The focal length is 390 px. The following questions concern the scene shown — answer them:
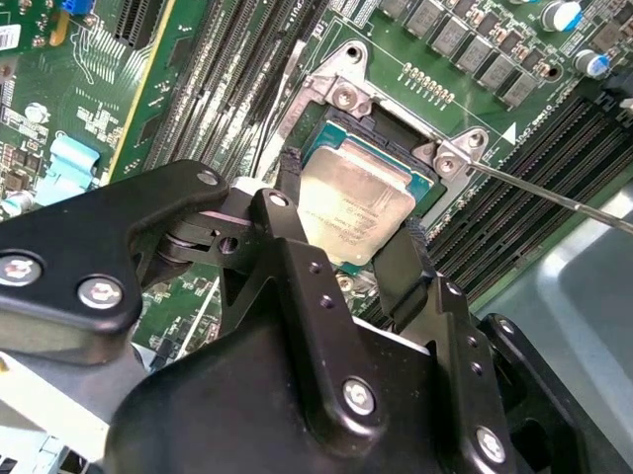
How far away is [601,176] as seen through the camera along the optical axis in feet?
0.488

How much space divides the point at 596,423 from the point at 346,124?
0.130 m

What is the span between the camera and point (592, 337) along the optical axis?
0.141 metres

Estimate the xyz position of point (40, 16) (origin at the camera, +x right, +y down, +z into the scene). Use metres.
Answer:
(-0.082, -0.065, 0.115)

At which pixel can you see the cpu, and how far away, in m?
(355,209), 0.147 m

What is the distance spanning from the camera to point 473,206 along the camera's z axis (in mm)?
161

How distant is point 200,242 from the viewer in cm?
10.4

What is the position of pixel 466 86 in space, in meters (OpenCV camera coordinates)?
(0.053, -0.053, 0.138)

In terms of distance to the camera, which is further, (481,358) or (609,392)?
(609,392)

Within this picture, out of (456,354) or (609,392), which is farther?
(609,392)

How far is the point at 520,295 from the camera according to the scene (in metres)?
0.177

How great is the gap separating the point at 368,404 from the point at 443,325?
4.5 cm

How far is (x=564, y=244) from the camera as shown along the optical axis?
169 mm

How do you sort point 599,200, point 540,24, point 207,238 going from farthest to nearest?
point 599,200, point 540,24, point 207,238

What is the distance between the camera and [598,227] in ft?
0.530

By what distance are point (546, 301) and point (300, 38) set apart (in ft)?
0.472

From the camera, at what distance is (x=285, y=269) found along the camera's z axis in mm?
81

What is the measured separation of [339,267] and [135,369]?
4.44 inches
